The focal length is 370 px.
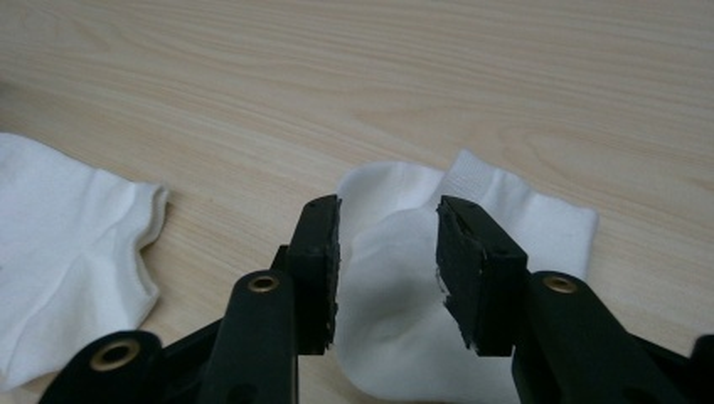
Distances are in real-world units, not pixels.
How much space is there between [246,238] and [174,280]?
0.113ft

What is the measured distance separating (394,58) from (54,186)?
203 millimetres

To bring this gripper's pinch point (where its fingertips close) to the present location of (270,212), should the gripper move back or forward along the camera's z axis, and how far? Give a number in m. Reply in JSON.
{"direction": "forward", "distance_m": 0.059}

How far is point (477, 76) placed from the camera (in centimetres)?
21.0

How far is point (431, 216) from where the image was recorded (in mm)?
138

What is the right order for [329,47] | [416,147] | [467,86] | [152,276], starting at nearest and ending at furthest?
1. [152,276]
2. [416,147]
3. [467,86]
4. [329,47]

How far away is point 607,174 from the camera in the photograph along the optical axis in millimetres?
164

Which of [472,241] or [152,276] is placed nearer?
[472,241]

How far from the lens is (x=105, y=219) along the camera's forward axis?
0.175m

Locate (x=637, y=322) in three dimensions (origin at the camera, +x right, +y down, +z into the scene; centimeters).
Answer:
(9.9, 4.3, 12.8)

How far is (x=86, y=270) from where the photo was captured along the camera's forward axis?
0.161 metres

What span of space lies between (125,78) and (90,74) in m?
0.029

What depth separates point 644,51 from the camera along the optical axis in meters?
0.208

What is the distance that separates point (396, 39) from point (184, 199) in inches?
6.43

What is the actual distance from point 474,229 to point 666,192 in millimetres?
132

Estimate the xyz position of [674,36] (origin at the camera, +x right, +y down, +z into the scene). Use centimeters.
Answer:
(18.5, -9.6, 21.2)

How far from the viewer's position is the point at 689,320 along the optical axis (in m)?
0.127

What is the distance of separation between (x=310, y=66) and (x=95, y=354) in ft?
0.679

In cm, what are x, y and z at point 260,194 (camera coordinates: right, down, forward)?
(-4.7, -0.3, 17.7)

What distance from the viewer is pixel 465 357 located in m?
0.114

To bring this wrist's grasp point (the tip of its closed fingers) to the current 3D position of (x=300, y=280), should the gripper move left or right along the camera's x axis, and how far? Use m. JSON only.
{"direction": "left", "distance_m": 0.020}

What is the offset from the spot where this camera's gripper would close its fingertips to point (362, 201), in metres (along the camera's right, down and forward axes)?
(-0.006, -0.007, 0.035)

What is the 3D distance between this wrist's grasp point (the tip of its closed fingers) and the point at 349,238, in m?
0.030

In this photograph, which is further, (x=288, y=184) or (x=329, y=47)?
(x=329, y=47)

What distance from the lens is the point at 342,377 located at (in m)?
0.128

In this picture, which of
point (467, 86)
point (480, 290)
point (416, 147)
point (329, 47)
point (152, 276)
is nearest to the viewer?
point (480, 290)
